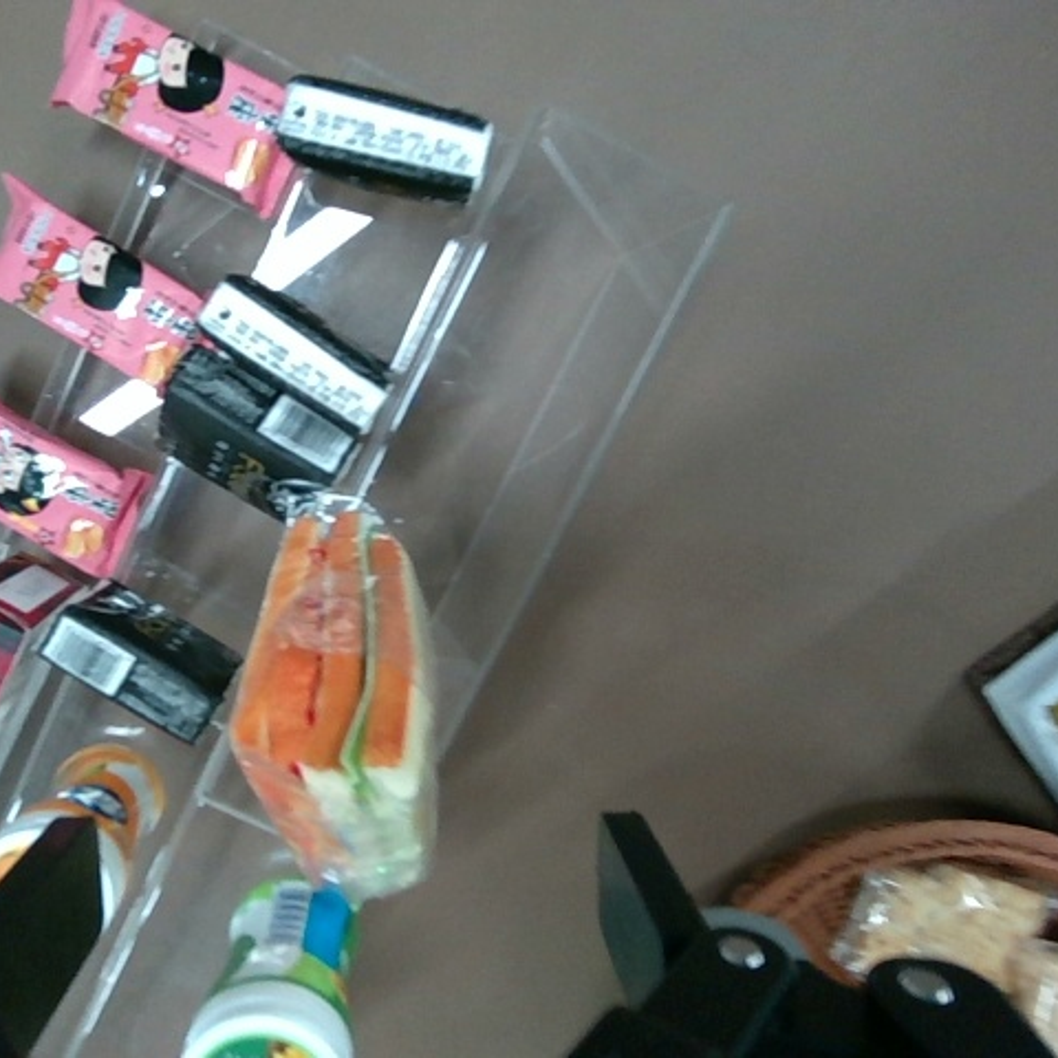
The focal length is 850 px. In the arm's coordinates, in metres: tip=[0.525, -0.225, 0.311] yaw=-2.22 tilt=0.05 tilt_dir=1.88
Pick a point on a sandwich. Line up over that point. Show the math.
Sandwich: pixel (336, 728)
Going straight down, the gripper lands at: (384, 679)
Error right in the picture: about -0.012 m
Error up in the picture: about -0.010 m
Picture right, in the arm's axes = (cos(yaw), sin(yaw)) = (cos(-2.22), sin(-2.22)) = (-0.605, -0.797)
Picture up, in the arm's axes = (-sin(yaw), cos(yaw)) = (0.797, -0.605)
Move = error right * picture right + error up * picture up = -0.012 * (-0.605, -0.797) + (-0.010) * (0.797, -0.605) = (-0.001, 0.016) m
Target = tip + move = (0.525, -0.225) + (-0.001, 0.016) = (0.524, -0.209) m
Distance to move = sqrt((-0.001)^2 + 0.016^2) = 0.016 m
Lined up before moving (within 0.02 m)? 0.016 < 0.02, so yes
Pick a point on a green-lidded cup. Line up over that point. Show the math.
Green-lidded cup: pixel (274, 990)
Going straight down, the gripper lands at: (384, 679)
Error right in the picture: about -0.040 m
Error up in the picture: about -0.112 m
Picture right, in the arm's axes = (cos(yaw), sin(yaw)) = (cos(-2.22), sin(-2.22)) = (-0.605, -0.797)
Picture up, in the arm's axes = (-sin(yaw), cos(yaw)) = (0.797, -0.605)
Move = error right * picture right + error up * picture up = -0.040 * (-0.605, -0.797) + (-0.112) * (0.797, -0.605) = (-0.065, 0.100) m
Target = tip + move = (0.525, -0.225) + (-0.065, 0.100) = (0.460, -0.125) m
Distance to move = sqrt((-0.065)^2 + 0.100^2) = 0.119 m
Lined up before moving (within 0.02 m)? 0.119 >= 0.02, so no
